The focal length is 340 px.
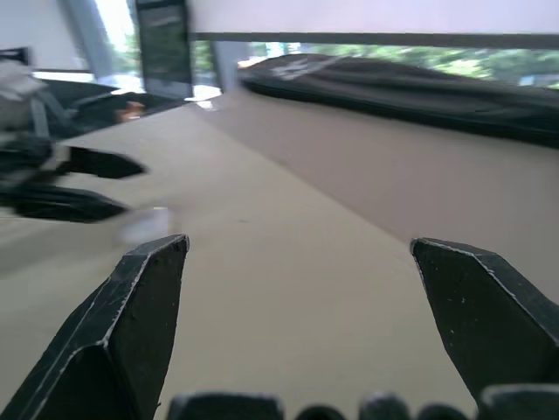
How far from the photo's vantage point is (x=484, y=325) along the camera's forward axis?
0.232 ft

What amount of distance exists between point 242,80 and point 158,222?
47.6 cm

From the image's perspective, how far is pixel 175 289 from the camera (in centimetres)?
8.9

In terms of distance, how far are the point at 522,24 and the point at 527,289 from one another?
75.1 cm

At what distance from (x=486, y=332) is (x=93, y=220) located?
29.5 cm

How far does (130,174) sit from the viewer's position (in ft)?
1.112

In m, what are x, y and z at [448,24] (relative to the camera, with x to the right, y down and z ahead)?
(0.346, -0.384, 0.706)

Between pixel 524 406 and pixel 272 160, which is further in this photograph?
pixel 272 160

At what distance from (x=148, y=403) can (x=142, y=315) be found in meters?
0.018

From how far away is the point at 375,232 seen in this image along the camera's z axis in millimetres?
305

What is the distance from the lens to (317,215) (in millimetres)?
336

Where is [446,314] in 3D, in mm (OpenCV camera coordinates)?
(41, 26, 84)

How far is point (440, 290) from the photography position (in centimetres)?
8.7

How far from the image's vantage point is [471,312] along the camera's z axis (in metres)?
0.075

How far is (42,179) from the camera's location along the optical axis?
0.283 m

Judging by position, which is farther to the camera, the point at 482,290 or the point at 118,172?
the point at 118,172

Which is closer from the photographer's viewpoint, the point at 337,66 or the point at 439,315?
the point at 439,315

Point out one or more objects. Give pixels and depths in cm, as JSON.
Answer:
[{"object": "case", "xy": [144, 224], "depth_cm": 35.2}]
